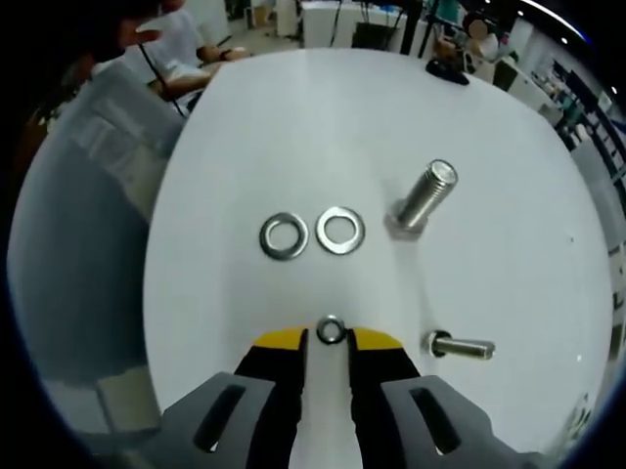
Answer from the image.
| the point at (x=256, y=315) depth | 12.5 cm |
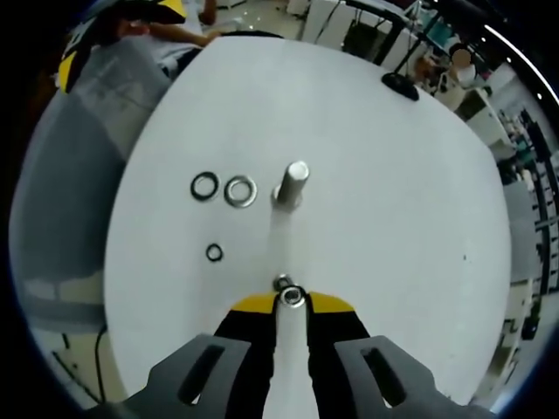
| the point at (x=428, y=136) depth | 27.9 cm |
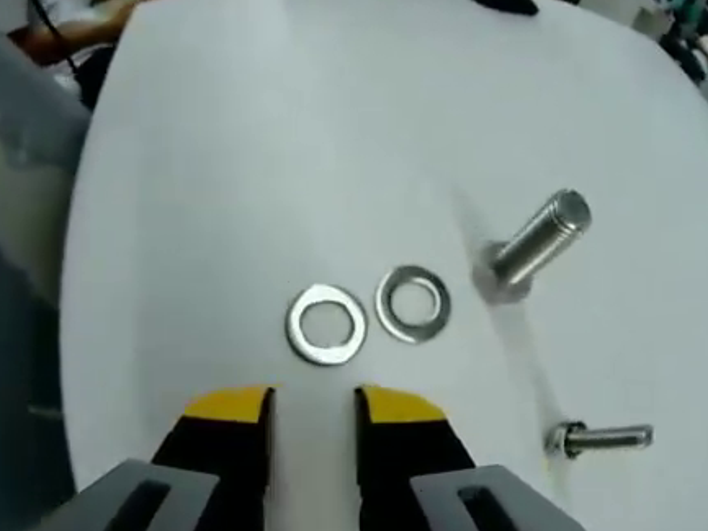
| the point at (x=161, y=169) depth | 17.1 cm |
